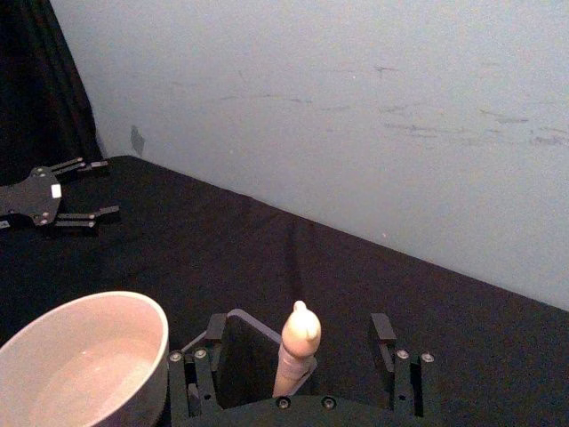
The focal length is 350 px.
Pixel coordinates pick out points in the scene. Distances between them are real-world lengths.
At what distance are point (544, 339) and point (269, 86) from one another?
421 millimetres

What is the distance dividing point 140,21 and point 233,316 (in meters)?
0.61

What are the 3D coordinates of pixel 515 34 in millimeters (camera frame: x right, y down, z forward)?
(192, -148, 286)

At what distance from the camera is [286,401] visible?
0.326 feet

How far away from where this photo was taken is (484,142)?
33.5 cm

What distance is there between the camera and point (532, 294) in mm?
367

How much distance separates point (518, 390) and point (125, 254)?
0.47m

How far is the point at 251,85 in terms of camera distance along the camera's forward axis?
1.654ft

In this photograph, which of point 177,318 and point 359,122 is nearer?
point 177,318

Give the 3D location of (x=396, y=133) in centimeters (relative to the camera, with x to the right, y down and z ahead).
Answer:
(12.7, -9.0, 39.1)

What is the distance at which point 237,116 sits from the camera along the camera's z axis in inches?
21.74

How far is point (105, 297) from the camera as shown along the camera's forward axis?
310mm

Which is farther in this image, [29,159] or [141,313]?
[29,159]

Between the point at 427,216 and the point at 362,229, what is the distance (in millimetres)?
96

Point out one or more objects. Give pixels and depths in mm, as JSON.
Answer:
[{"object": "spoon", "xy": [298, 348], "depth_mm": 153}]

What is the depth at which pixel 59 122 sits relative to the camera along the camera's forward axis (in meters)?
0.87

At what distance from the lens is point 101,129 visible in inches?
35.90

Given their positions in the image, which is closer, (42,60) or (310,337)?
(310,337)
